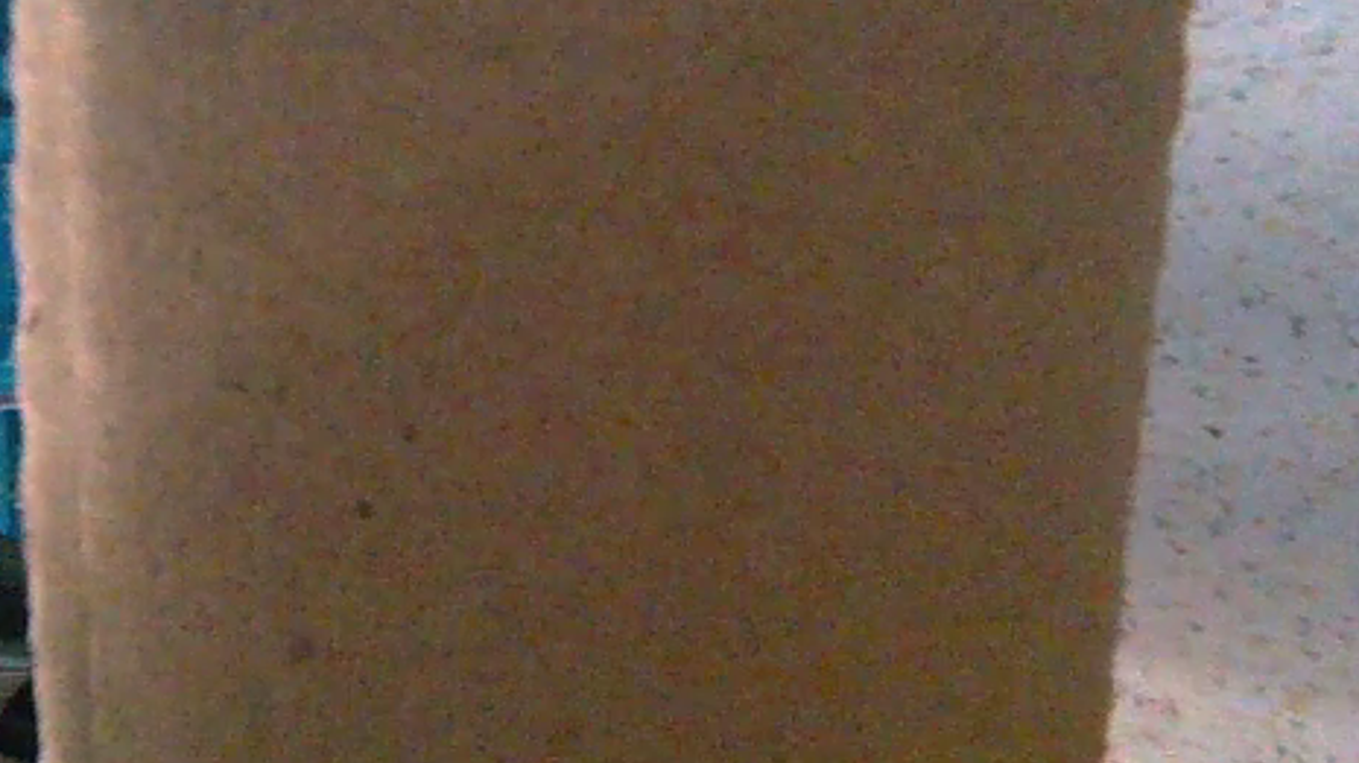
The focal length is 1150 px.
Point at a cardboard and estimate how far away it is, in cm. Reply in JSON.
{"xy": [594, 401], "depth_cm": 5.4}
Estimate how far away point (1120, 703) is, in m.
0.214
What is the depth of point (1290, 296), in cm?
18.4
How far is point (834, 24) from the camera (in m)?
0.053
